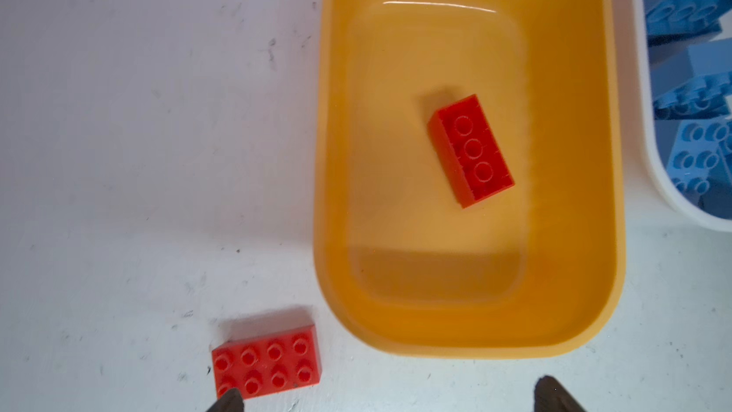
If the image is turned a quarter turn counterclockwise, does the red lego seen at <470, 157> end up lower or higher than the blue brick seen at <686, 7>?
Lower.
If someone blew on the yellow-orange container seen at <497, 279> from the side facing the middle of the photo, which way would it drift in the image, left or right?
Right.
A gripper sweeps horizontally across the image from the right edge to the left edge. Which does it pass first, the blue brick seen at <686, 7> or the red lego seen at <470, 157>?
The blue brick.
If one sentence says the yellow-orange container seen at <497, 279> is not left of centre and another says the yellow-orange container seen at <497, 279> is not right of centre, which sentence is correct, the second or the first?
The first.
